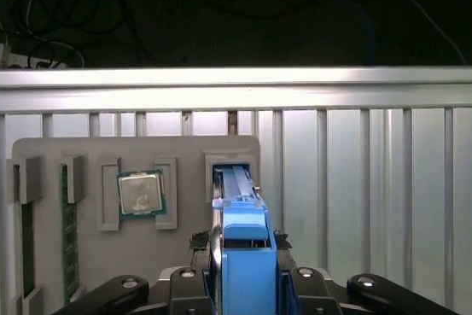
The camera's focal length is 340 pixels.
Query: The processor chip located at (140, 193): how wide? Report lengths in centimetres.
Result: Best guess: 3.6 centimetres.
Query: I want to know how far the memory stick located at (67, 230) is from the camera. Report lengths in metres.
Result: About 0.262 metres.
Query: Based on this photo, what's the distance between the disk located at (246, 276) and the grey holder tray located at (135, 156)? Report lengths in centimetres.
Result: Straight line: 17.6 centimetres.
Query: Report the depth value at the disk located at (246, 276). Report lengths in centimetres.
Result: Maybe 12.5 centimetres.
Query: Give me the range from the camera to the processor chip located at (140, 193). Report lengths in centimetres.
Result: The depth is 26.9 centimetres.
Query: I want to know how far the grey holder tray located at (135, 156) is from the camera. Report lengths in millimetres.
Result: Close to 278 millimetres.
